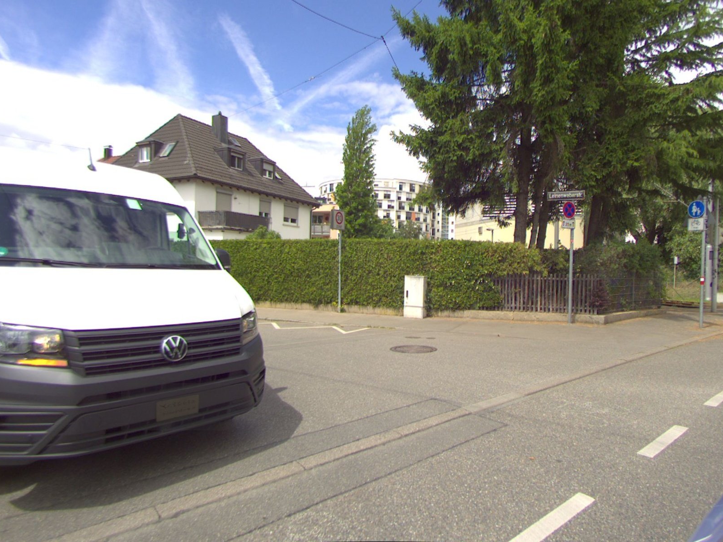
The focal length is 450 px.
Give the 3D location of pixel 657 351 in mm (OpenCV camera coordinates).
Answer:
(5245, 1363, 7705)

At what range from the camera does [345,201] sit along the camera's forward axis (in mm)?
49418

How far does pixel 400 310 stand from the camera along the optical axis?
13.5 meters

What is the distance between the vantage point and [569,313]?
1116 cm

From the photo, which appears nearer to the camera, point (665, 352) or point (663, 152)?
point (665, 352)

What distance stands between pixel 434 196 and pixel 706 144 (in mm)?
8082

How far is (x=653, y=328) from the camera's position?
10.0 meters

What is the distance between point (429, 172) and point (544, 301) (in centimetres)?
528

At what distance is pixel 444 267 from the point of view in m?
12.7

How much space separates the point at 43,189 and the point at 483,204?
43.9 ft

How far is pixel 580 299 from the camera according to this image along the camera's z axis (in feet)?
36.9

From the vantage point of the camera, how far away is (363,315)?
43.9 ft

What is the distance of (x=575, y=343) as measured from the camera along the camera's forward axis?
8.15 m

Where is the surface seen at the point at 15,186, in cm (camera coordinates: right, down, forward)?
(-284, -67, 383)

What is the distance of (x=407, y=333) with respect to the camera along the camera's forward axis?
32.7 feet

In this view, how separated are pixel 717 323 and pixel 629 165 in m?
4.61

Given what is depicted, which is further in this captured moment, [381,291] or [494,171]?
[381,291]

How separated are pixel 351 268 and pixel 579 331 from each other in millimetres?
6951

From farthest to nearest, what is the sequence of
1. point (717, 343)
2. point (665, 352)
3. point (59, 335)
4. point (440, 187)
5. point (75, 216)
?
point (440, 187), point (717, 343), point (665, 352), point (75, 216), point (59, 335)

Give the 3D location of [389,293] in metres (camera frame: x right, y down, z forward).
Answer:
(0.88, 0.65, 13.62)

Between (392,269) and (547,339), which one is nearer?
(547,339)

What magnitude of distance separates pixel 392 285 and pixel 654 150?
8799 millimetres

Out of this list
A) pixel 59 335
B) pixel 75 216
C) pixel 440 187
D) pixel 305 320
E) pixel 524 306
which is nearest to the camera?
pixel 59 335
